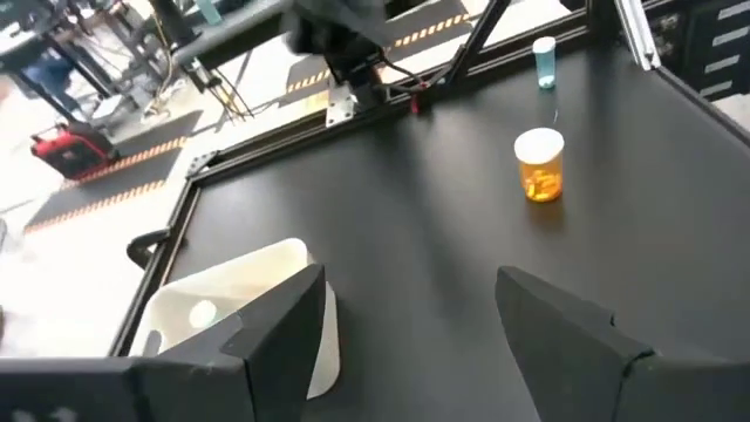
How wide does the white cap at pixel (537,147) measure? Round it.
Looks like 4 cm.
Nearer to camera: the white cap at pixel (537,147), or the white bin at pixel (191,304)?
The white cap, by the look of it.
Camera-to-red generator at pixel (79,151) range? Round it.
302 cm.
